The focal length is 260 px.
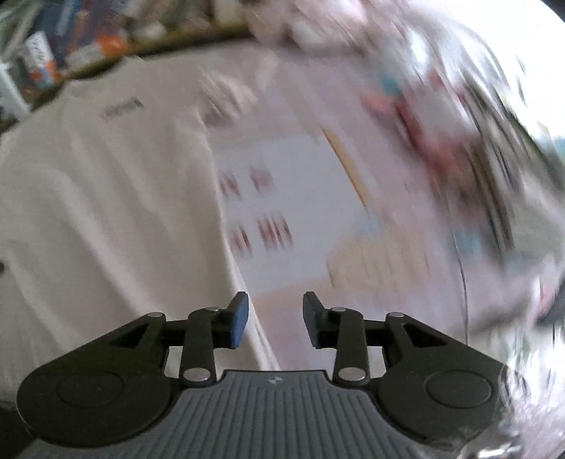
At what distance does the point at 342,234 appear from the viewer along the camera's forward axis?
0.772ft

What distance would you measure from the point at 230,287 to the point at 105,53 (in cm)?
57.4

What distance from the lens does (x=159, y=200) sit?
0.810 feet

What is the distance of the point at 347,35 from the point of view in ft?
1.248

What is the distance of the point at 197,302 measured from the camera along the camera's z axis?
20.1 cm

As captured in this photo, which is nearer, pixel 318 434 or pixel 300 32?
pixel 318 434

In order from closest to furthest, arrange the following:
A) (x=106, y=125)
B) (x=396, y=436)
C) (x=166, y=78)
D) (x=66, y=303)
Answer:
1. (x=396, y=436)
2. (x=66, y=303)
3. (x=106, y=125)
4. (x=166, y=78)

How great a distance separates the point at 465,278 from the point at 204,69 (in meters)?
0.479

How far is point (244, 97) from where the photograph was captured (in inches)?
13.05

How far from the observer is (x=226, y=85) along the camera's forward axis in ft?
1.136

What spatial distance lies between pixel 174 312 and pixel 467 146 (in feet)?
1.187

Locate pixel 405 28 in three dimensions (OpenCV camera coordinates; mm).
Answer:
(261, -409, 349)

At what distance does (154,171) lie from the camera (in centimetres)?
26.5

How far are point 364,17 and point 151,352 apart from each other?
602mm

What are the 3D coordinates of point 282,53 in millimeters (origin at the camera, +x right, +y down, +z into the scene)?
(18, -336, 404)

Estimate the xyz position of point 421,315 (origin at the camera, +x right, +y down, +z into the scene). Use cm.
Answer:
(13.2, 7.1, 20.0)

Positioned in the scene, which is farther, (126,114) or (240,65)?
(240,65)

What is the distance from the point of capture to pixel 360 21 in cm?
37.0

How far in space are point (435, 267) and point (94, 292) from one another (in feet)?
1.069

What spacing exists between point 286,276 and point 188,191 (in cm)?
12.7

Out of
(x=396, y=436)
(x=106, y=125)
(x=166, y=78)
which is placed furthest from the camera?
(x=166, y=78)

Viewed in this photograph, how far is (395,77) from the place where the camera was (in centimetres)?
33.3

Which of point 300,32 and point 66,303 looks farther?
point 300,32
